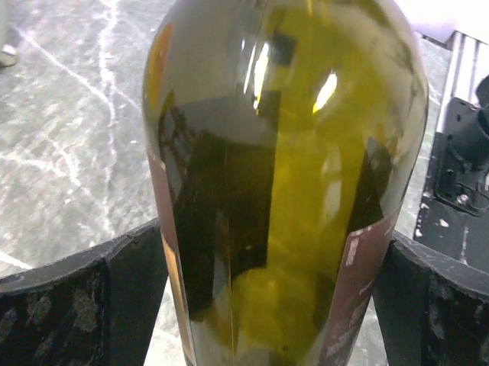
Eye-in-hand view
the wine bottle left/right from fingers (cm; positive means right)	0.7
